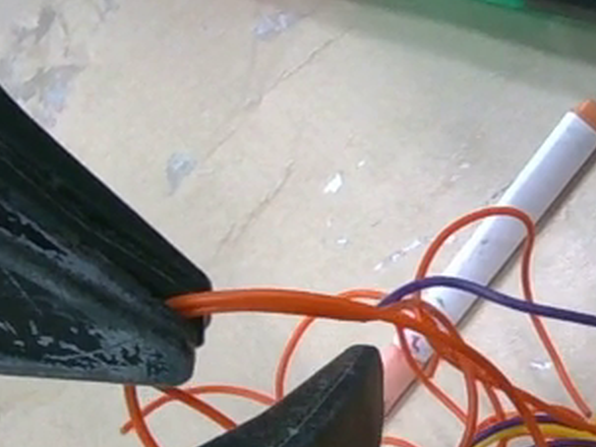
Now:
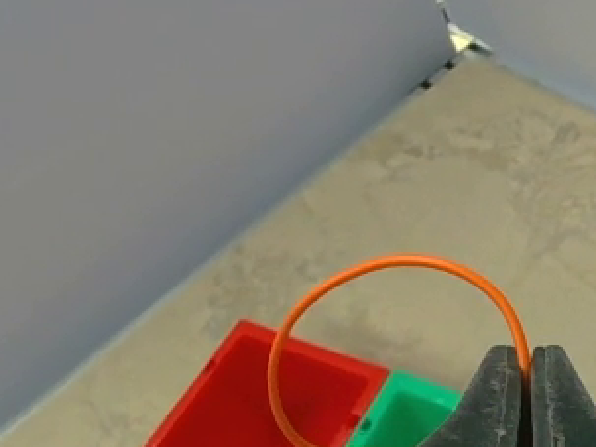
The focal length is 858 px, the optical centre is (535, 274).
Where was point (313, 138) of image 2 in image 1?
out of view
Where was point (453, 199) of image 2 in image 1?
out of view
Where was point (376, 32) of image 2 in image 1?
out of view
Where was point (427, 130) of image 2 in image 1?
out of view
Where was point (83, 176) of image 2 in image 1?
out of view
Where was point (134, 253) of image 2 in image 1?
out of view
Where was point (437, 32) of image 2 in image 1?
out of view
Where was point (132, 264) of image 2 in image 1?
out of view
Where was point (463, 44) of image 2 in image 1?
out of view
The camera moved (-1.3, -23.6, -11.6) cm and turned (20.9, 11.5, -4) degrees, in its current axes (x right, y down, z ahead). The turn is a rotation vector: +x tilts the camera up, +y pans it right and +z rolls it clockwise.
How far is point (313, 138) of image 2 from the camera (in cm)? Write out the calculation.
In image 1: out of view, so can't triangulate
Depth by eye ~ 75.5 cm
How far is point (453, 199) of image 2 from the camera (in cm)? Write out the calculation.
In image 1: out of view, so can't triangulate
Depth by eye ~ 65.6 cm
